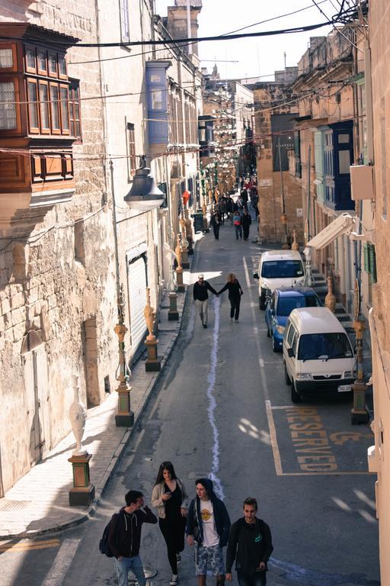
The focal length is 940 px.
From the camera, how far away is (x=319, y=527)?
1327 cm

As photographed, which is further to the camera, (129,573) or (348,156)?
(348,156)

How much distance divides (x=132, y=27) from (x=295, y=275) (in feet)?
31.1

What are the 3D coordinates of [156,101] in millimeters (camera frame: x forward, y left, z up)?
(30844, 1264, 6271)

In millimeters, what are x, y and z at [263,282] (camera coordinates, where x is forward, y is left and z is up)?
(30781, -2236, 337)

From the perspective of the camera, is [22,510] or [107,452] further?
[107,452]

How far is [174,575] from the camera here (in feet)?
38.0

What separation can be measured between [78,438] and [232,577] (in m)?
3.60

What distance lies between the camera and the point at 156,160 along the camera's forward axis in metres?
33.4

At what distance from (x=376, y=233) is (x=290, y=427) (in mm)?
8809

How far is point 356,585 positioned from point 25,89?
27.7 feet

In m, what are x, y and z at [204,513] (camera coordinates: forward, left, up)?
(10.42, -0.11, -2.44)

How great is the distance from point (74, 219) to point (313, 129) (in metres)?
14.9

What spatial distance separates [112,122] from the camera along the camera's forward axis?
2308cm

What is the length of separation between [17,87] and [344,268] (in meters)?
18.2

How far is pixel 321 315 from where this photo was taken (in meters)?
21.1

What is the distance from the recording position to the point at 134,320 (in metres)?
25.8

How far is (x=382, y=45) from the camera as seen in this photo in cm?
795

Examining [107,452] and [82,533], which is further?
[107,452]

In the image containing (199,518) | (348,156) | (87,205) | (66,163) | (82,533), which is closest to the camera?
(199,518)

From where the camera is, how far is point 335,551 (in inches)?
488

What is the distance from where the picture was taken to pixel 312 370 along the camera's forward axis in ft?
63.9

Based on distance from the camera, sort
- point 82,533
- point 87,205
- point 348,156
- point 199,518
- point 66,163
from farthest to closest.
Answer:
point 348,156 > point 87,205 > point 66,163 > point 82,533 > point 199,518
